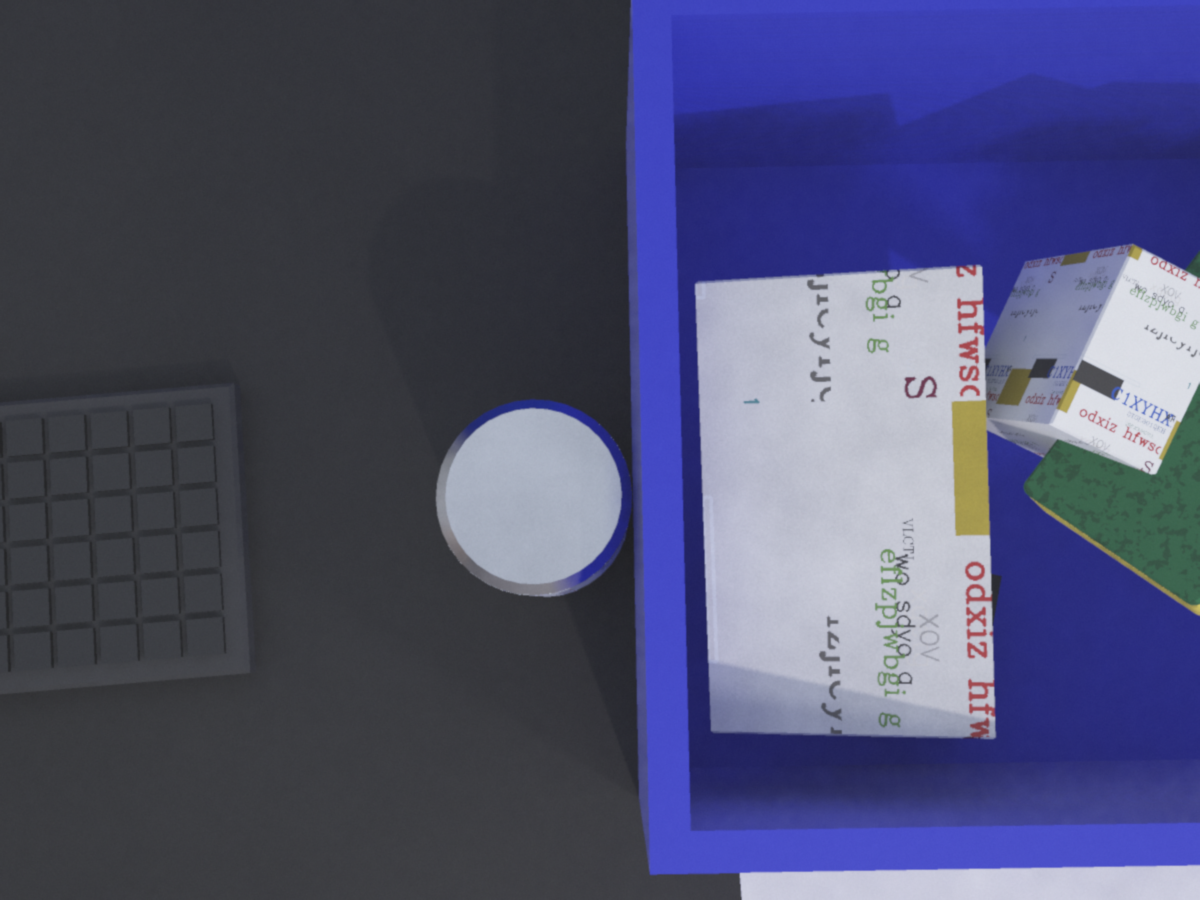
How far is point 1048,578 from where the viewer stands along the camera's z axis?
0.61 m

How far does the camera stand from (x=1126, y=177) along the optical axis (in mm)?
632

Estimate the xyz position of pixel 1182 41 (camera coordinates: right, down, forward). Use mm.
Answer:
(213, -149, 498)

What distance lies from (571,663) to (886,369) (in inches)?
8.55

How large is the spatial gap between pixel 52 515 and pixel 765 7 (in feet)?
1.23

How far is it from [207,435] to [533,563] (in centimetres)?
18.7

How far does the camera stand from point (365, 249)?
634mm

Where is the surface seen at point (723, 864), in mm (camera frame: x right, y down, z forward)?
(40, 133, 436)

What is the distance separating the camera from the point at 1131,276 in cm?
45.1

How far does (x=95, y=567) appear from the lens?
60.4cm

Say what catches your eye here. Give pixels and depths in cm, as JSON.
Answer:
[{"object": "box", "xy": [847, 504], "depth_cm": 47.9}]

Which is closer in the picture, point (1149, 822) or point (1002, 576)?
point (1149, 822)

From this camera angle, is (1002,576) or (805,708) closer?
(805,708)

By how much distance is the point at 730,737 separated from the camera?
60.5cm

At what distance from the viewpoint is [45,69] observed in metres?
0.65

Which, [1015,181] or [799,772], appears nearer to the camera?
[799,772]

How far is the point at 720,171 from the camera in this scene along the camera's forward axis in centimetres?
63.3

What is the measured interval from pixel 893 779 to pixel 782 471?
15.4cm
